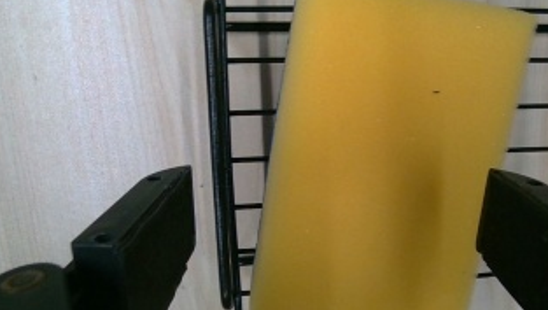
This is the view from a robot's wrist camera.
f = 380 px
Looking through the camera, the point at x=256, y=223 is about 7 in away.
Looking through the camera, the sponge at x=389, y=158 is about 4 in away.
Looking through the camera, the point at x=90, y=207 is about 7 in away.
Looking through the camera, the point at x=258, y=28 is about 7 in away.
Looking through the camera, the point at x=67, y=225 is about 7 in away.
